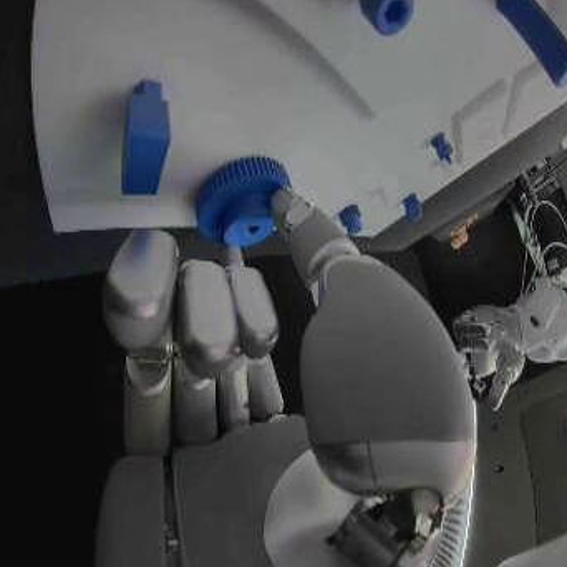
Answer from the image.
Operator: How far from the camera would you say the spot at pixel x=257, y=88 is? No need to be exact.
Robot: 76 mm
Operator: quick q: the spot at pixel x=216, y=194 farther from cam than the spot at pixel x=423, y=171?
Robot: No
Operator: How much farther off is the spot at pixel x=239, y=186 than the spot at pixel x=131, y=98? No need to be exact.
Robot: 63 mm
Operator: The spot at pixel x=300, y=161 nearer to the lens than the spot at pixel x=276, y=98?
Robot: No
